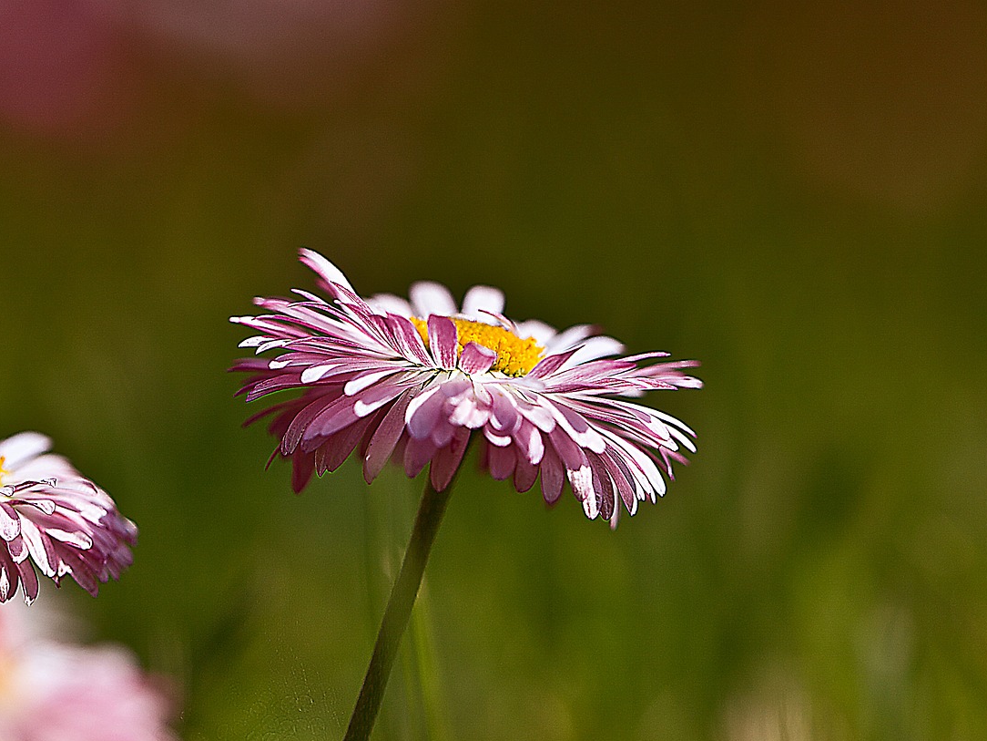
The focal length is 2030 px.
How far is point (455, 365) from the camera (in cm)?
15.2
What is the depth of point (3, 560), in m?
0.149
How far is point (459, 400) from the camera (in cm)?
14.4
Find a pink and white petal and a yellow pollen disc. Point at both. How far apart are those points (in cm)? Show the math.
Pink and white petal: at (384, 440), depth ≈ 14.5 cm
Yellow pollen disc: at (495, 341), depth ≈ 15.6 cm
Difference across the image ≈ 1.2 cm
Depth difference = 15.6 - 14.5 = 1.1 cm
Total distance = √(difference across the image² + depth difference²) = √(1.2² + 1.1²) = 1.6 cm
